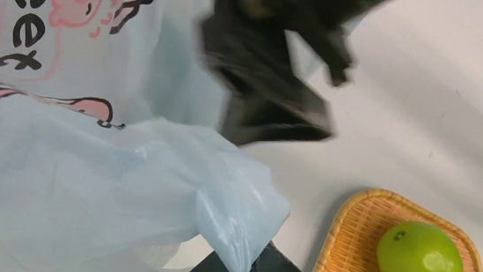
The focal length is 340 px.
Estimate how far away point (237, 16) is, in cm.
13.2
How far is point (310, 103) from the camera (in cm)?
17.7
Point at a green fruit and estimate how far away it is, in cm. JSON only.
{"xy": [419, 255], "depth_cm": 32.7}
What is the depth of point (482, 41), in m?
0.486
